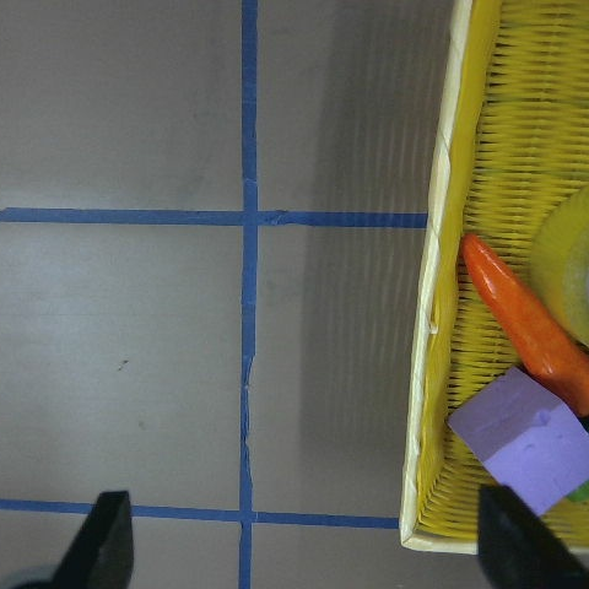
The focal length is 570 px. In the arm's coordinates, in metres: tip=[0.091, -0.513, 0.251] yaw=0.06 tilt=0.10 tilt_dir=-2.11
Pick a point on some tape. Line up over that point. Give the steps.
Tape: at (571, 239)
Going straight down, the gripper lands at: (298, 310)
Error right in the image ≈ 0.161 m
Error up in the image ≈ 0.051 m
Image right, in the arm's axes = (cos(yaw), sin(yaw)) = (cos(0.06), sin(0.06)) = (0.998, 0.060)
Image up, in the arm's axes = (-sin(yaw), cos(yaw)) = (-0.060, 0.998)
Move = error right × image right + error up × image up = 0.161 × (0.998, 0.060) + 0.051 × (-0.060, 0.998) = (0.158, 0.061) m
Target = tip + move = (0.091, -0.513) + (0.158, 0.061) = (0.249, -0.452) m
Length of the move = √(0.158² + 0.061²) = 0.169 m
Lined up to begin with (within 0.02 m)? 0.169 ≥ 0.02, so no
